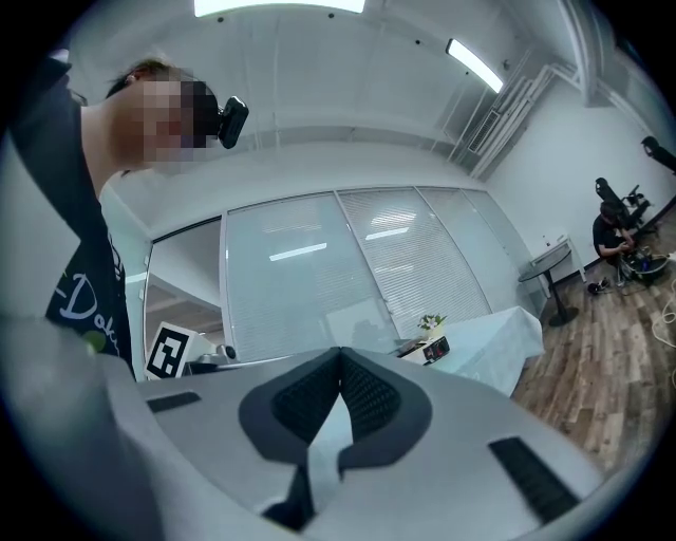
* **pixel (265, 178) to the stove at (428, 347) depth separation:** 0.95 m
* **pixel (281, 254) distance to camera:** 1.20 m
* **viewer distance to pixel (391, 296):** 1.18 m
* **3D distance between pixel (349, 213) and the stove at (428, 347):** 1.28 m
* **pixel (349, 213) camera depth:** 1.49 m
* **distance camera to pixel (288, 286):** 1.10 m
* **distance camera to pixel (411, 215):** 1.63 m
